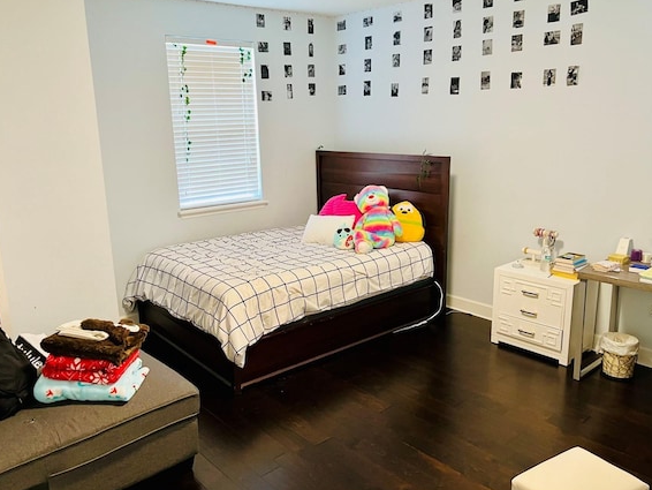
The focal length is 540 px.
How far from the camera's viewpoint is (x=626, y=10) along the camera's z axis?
303 cm

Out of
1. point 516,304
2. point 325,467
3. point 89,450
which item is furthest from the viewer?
point 516,304

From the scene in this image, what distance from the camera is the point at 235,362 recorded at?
289cm

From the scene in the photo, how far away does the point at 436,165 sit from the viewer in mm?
3891

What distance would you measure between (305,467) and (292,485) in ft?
0.45

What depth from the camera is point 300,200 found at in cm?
490

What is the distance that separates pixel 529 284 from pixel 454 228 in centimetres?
95

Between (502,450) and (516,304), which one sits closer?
(502,450)

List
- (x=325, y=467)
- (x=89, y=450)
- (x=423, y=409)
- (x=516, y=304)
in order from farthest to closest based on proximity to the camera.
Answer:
1. (x=516, y=304)
2. (x=423, y=409)
3. (x=325, y=467)
4. (x=89, y=450)

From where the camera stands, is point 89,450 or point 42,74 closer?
point 89,450

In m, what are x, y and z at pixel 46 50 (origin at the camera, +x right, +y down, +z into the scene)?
(-1.31, -0.92, 2.53)

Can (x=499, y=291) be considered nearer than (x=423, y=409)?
No

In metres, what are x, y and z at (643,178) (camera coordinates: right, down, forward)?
(1.83, -0.39, 3.11)

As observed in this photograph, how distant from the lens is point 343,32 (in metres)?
4.71

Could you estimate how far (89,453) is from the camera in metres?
1.98

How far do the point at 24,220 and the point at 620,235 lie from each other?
330cm

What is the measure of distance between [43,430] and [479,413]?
6.59 feet

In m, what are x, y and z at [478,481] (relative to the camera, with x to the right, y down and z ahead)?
(0.64, 0.99, 2.26)

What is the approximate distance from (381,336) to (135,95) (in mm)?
2421

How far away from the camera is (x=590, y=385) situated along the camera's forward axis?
3043mm

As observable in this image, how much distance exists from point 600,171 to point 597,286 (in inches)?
27.9

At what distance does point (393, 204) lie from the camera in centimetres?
423

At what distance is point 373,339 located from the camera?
12.2 ft
